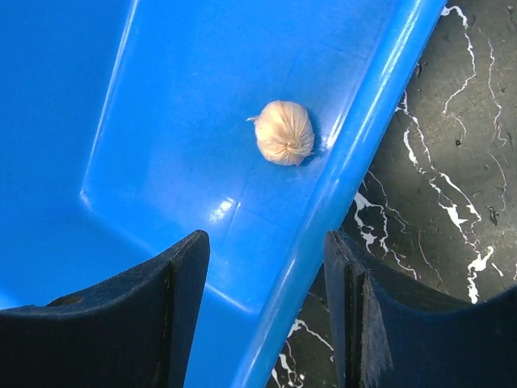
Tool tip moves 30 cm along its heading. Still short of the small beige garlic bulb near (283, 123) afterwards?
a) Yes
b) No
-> b)
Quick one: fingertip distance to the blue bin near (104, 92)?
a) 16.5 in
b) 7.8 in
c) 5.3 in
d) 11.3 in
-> d)
